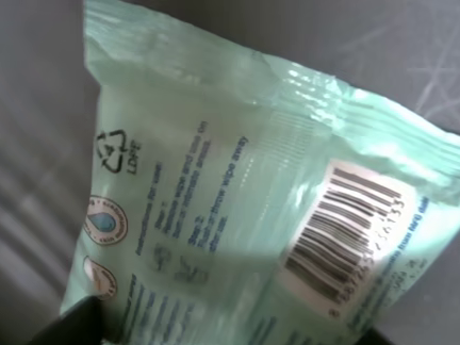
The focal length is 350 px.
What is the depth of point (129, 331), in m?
0.082
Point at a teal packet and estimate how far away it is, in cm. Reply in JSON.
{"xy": [285, 197], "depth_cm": 7.5}
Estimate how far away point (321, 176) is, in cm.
7.3
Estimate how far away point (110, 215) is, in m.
0.080
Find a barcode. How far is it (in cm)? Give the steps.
Position in the image: (359, 208)
Edges: (316, 292), (375, 172)
Span in pixels = √((375 - 316)² + (292 - 172)²) = 134 px
Physical span ≈ 2.8 cm
Distance from the camera = focal length × physical span / span in pixels = 350 × 2.8 / 134 = 7.3 cm
